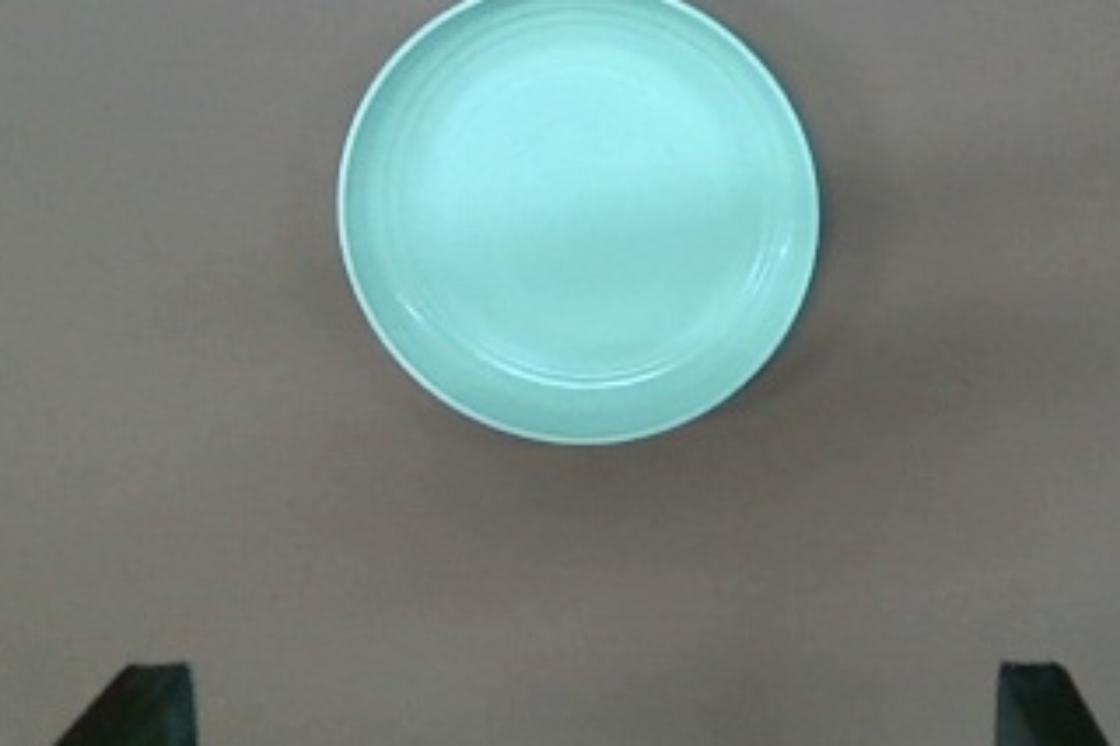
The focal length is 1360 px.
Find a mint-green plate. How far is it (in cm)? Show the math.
Location: (579, 173)
Edge pixels: (341, 210), (817, 210)
Span in the image = 817 - 341 = 476 px
Actual span ≈ 19.7 cm
Depth = focal length × actual span / span in the image = 1360 × 19.7 / 476 = 56.3 cm
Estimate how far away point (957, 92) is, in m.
0.569
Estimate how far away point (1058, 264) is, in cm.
58.3
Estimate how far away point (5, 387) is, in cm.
60.8
